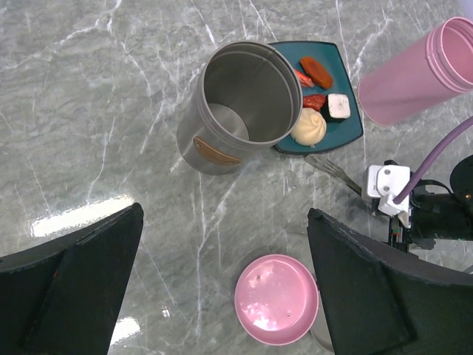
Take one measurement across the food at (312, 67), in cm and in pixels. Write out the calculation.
True size ≈ 6.4 cm
Edges: (304, 57), (329, 87)
Size in the image = sqrt((329 - 304)^2 + (87 - 57)^2) = 39 px
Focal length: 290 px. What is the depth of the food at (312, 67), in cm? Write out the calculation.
Distance from the camera = focal length * true size / size in the image = 290 * 6.4 / 39 = 47.6 cm
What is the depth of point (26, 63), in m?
0.355
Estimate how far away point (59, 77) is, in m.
0.364
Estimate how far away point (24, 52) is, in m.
0.356
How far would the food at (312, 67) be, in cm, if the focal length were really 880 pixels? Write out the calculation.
Distance from the camera = focal length * true size / size in the image = 880 * 6.4 / 39 = 144.4 cm
